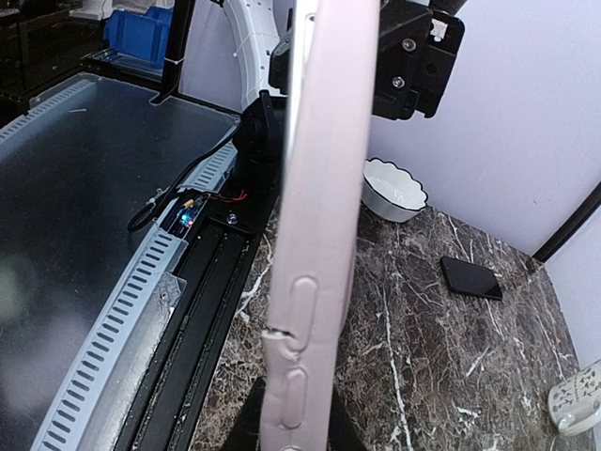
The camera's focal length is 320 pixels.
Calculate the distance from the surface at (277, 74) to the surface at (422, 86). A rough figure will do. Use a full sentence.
The segment joining the surface at (277, 74) and the surface at (422, 86) has a length of 9 cm.
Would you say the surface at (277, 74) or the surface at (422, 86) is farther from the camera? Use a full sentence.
Comparing the surface at (277, 74) with the surface at (422, 86), the object at greater depth is the surface at (422, 86).
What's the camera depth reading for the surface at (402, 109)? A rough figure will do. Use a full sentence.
The surface at (402, 109) has a depth from the camera of 16 cm.
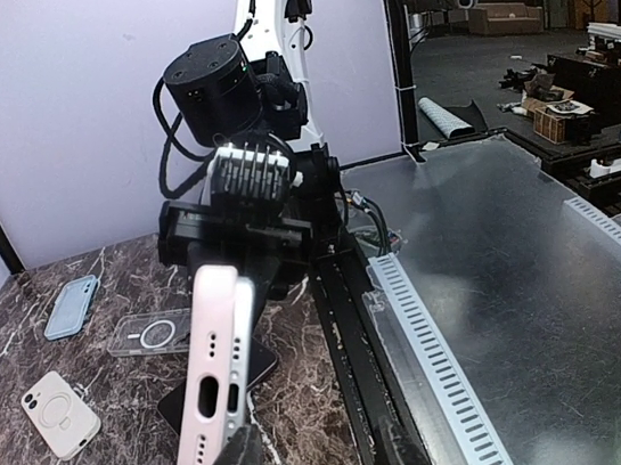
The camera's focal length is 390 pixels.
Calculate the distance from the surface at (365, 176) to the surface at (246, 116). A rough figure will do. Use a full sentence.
The segment joining the surface at (365, 176) and the surface at (246, 116) has a length of 56 cm.
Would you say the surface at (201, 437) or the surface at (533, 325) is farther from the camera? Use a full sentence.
Comparing the surface at (201, 437) with the surface at (533, 325), the object at greater depth is the surface at (533, 325).
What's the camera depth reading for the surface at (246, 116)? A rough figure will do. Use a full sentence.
The surface at (246, 116) has a depth from the camera of 26 cm.
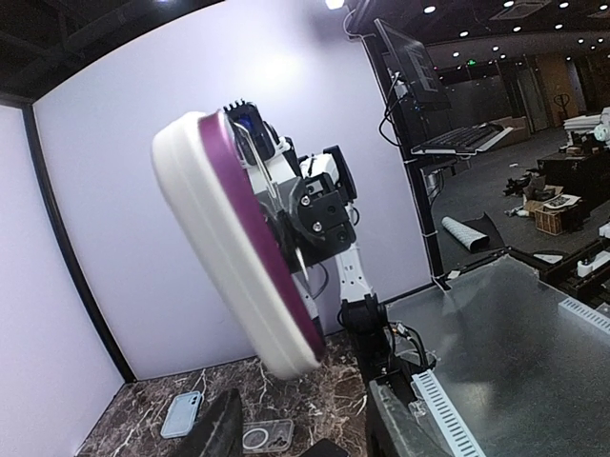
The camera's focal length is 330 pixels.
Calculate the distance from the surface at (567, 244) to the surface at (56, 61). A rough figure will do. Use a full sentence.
The segment joining the surface at (567, 244) and the surface at (56, 61) has a length of 463 cm.
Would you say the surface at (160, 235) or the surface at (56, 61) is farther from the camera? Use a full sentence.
Comparing the surface at (160, 235) with the surface at (56, 61), the object at greater depth is the surface at (56, 61).
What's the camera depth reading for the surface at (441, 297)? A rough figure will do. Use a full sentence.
The surface at (441, 297) has a depth from the camera of 79 cm.
